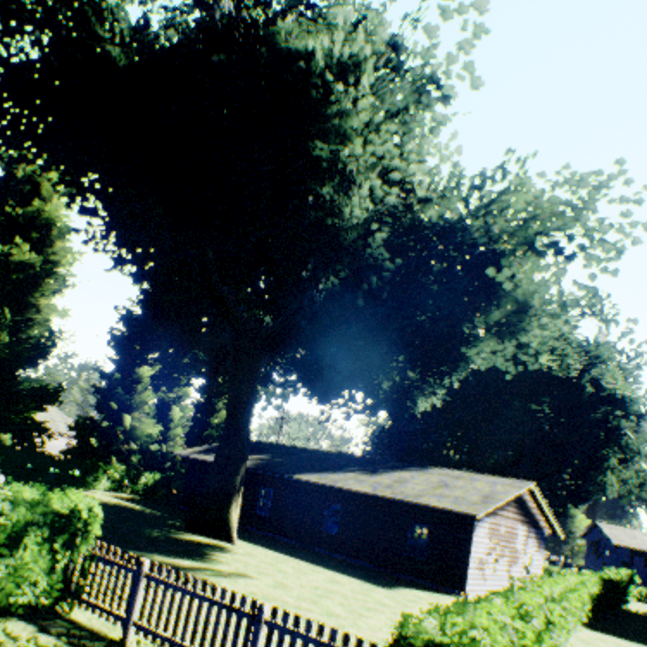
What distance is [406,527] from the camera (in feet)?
86.4

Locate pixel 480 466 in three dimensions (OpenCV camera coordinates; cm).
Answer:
(1345, 1271, 4869)

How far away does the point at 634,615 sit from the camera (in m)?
32.8

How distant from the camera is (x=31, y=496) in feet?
27.5

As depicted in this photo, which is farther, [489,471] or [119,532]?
[489,471]

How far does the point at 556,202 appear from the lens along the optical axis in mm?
20083

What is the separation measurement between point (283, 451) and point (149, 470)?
39.8 feet

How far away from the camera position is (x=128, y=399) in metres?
40.0

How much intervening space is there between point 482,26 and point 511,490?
792 inches

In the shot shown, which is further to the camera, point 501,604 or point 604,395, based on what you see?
point 604,395

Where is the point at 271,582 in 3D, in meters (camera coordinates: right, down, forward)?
(-1.70, 8.42, 17.04)

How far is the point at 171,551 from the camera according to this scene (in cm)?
1852

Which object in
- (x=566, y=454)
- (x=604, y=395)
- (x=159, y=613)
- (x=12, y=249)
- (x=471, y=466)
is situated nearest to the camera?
(x=159, y=613)

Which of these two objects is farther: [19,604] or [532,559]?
[532,559]

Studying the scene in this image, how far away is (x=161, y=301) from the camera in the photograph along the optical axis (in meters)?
26.8

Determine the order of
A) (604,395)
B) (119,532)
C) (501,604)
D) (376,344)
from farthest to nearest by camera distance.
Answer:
(604,395)
(376,344)
(119,532)
(501,604)

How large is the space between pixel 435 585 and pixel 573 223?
1609cm

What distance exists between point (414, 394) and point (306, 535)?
32.9ft

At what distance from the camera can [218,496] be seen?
25.6 meters

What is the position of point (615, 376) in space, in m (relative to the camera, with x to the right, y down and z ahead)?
(20.55, 4.11, 41.59)

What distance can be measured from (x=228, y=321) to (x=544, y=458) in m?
36.2

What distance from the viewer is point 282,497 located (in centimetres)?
3126

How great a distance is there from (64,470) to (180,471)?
469 inches
